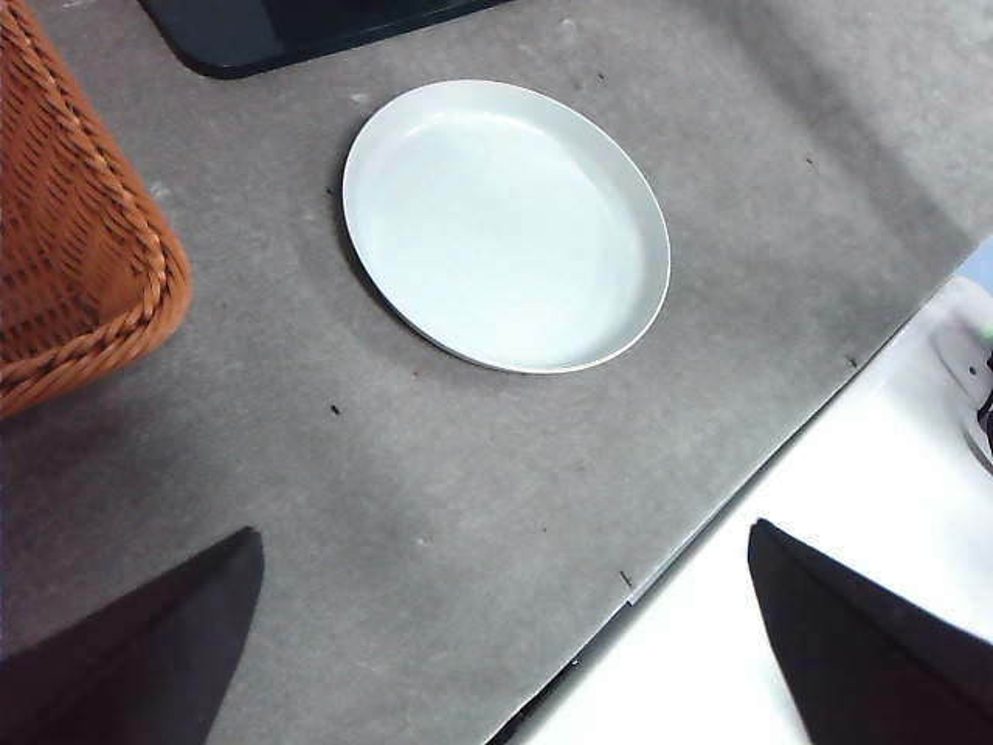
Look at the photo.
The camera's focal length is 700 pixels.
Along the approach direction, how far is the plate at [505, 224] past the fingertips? 0.297m.
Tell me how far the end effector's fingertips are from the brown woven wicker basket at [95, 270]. 0.243m.
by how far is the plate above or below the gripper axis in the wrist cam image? Up: 0.011m.
